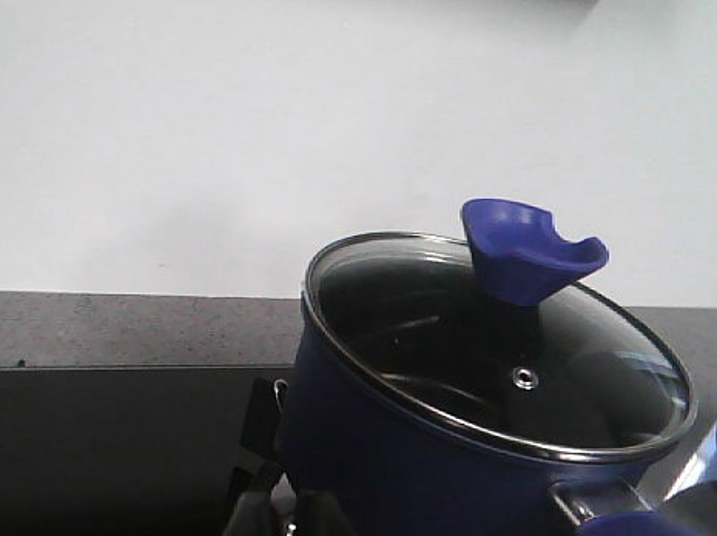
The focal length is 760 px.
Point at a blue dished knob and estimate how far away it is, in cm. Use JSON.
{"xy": [523, 262], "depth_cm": 28.3}
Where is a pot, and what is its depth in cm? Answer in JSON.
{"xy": [471, 456], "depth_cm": 26.8}
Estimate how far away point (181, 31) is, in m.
0.481
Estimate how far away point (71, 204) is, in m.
0.525
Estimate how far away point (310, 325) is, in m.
0.310
